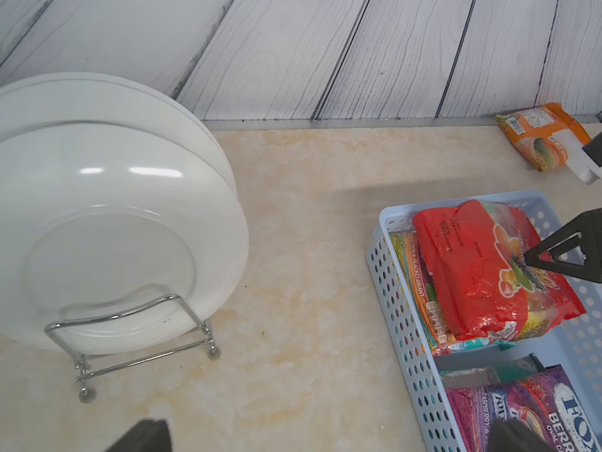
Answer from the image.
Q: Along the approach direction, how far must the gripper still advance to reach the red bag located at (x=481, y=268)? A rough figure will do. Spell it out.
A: Nine inches
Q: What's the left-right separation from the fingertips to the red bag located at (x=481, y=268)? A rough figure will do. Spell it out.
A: Six inches to the right
